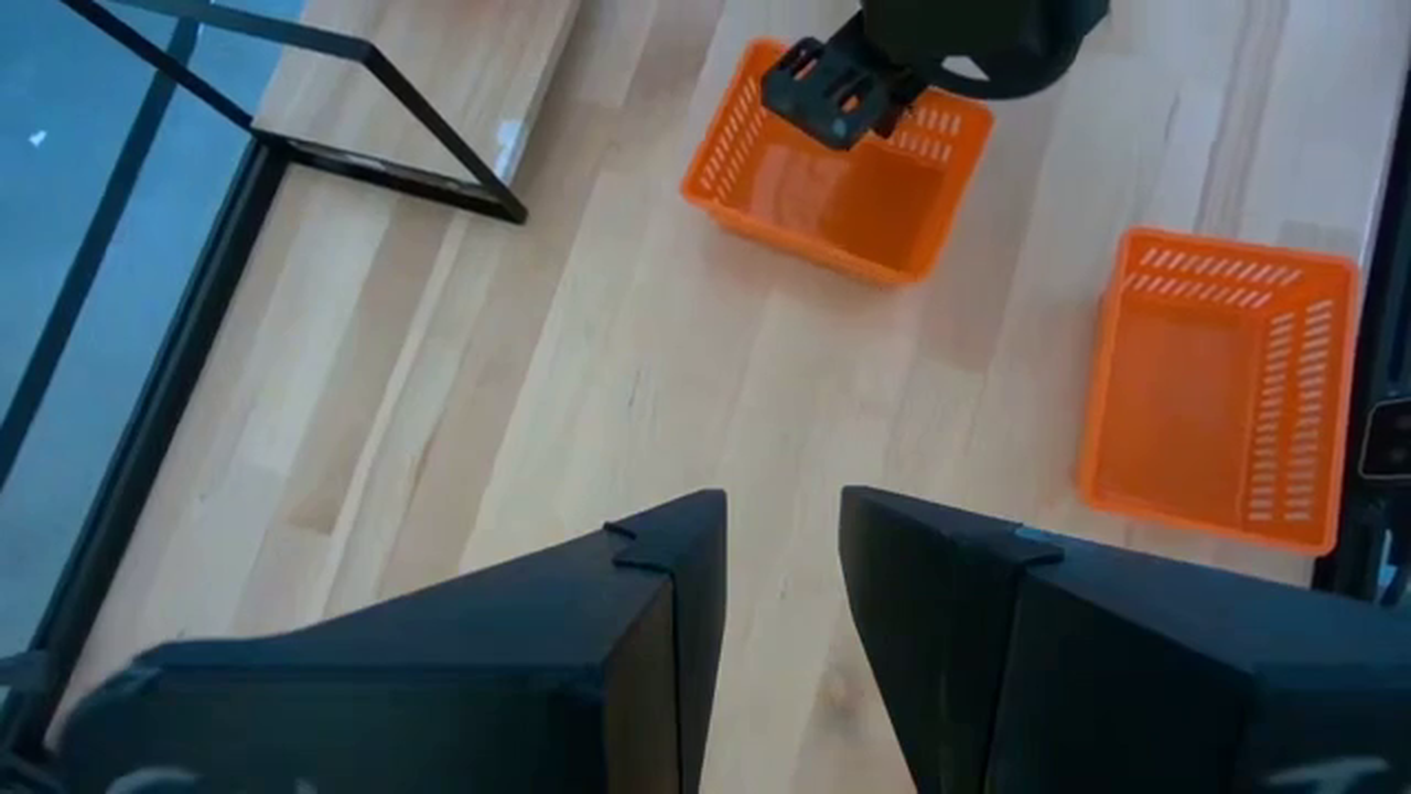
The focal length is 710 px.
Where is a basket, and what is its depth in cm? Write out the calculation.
Position in the image: (1222, 371)
Edge pixels: (1203, 528), (1244, 246)
Span in the image = √((1244 − 1203)² + (528 − 246)²) = 285 px
Actual span ≈ 16.4 cm
Depth = focal length × actual span ÷ span in the image = 710 × 16.4 ÷ 285 = 40.9 cm
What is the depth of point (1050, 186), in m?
0.49
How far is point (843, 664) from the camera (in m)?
0.43
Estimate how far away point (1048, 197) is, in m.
0.48
